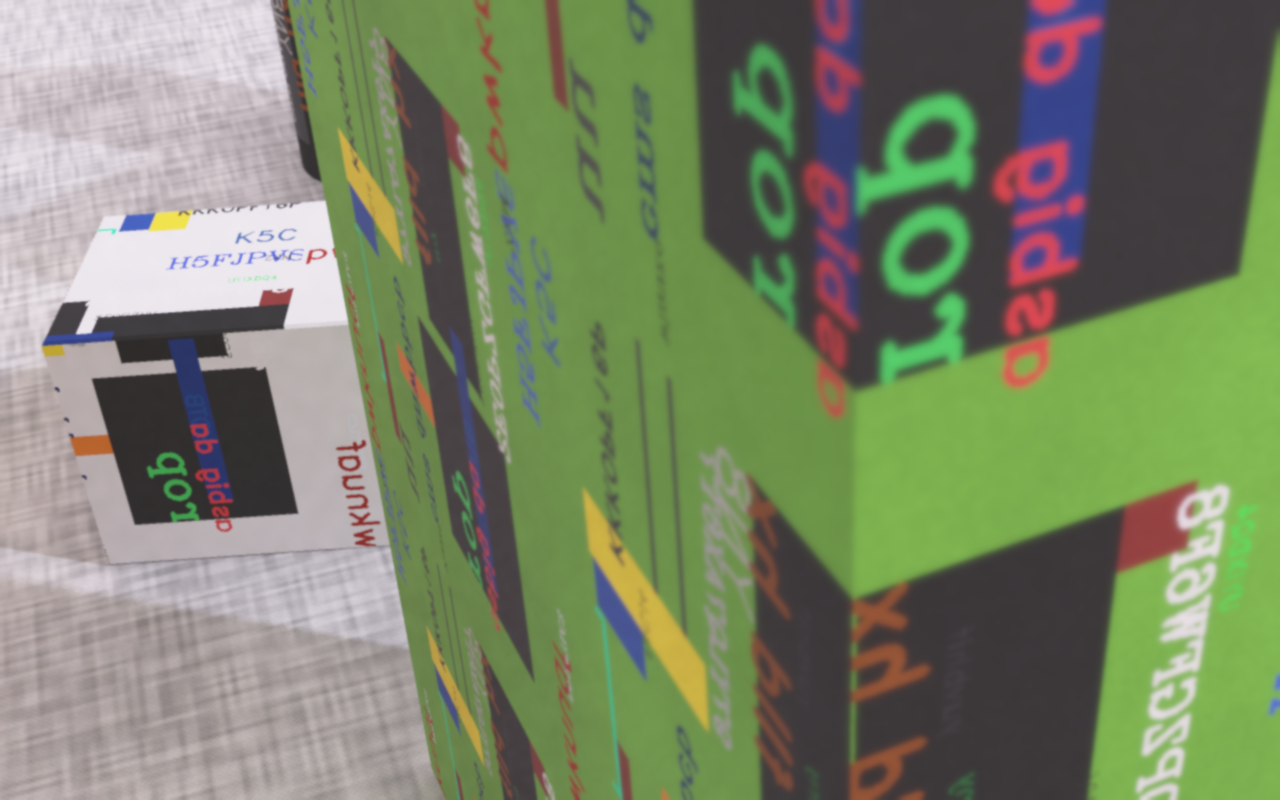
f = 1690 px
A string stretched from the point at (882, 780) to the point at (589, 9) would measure sixty-nine millimetres.
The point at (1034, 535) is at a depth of one hundred thirty millimetres.
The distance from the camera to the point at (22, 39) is seven hundred eighty-seven millimetres.
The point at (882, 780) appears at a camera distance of one hundred thirty-eight millimetres.
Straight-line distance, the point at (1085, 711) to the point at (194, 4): seven hundred forty-four millimetres.
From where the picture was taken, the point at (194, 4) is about eight hundred eleven millimetres away.
